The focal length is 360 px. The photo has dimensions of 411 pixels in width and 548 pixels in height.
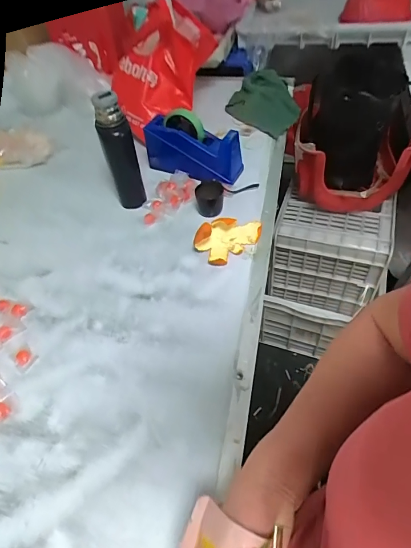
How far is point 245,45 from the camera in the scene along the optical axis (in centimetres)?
123.0

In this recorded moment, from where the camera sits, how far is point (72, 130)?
0.938 m

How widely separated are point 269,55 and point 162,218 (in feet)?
2.791

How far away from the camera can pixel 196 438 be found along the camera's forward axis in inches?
17.62

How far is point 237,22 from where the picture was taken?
1.156 m

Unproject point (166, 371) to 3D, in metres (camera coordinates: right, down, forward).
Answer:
(-0.053, 0.135, 0.506)

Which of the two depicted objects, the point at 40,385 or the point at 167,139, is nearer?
the point at 40,385

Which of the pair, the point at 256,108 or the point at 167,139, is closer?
the point at 167,139

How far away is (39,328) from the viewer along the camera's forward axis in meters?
0.568

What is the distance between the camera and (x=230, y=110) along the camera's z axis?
37.03 inches

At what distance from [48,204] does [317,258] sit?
2.046 ft

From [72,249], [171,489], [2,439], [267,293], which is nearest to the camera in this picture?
[171,489]

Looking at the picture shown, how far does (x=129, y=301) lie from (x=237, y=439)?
10.51 inches

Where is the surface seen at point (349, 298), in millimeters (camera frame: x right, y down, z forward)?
(376, 65, 955)

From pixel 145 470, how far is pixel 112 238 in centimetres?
41.6

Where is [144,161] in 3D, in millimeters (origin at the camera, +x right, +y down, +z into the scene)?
(-140, -257, 832)

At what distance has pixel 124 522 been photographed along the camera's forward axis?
39.8cm

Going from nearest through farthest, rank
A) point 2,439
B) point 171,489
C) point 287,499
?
1. point 287,499
2. point 171,489
3. point 2,439

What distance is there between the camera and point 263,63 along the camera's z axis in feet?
3.747

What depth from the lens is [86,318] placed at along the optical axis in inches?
22.50

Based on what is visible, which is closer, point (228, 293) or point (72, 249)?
point (228, 293)

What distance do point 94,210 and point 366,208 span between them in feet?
2.005

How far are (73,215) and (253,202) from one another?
1.219 ft
